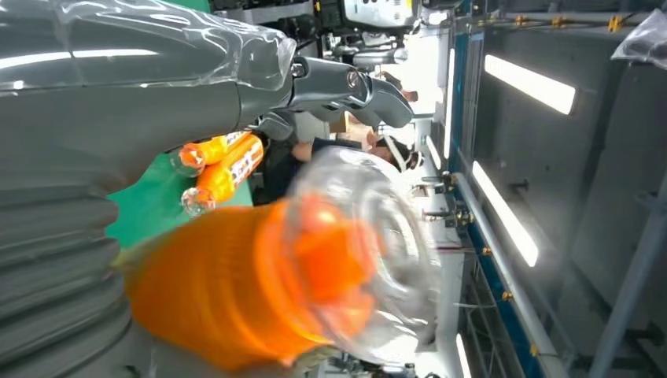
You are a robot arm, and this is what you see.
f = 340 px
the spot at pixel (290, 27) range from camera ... 58.0 inches
